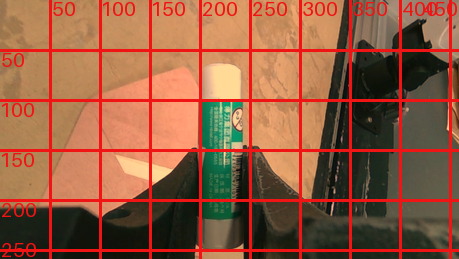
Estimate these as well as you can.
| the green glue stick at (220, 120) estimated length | 7.2 centimeters. |
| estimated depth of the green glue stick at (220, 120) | 12.1 centimeters. |
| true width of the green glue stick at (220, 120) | 1.7 centimeters. |
